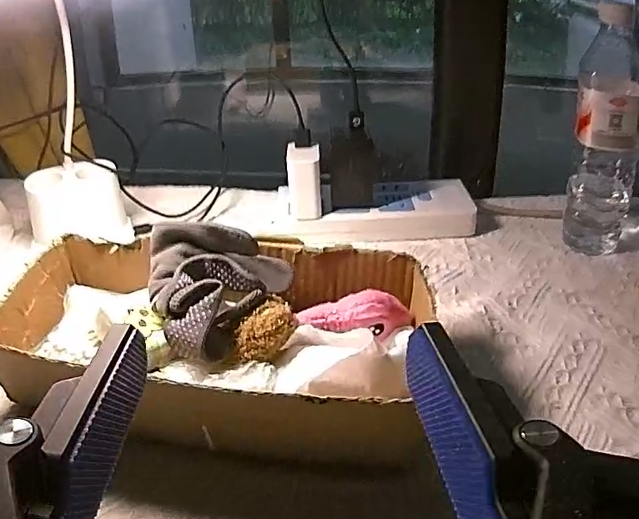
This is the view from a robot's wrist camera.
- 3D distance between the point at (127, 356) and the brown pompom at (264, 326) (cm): 18.0
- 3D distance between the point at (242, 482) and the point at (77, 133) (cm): 44.8
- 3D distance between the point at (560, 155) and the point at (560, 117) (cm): 4.7
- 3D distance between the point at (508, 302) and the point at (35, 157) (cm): 53.0
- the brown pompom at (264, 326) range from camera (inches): 11.1
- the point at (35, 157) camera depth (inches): 21.1
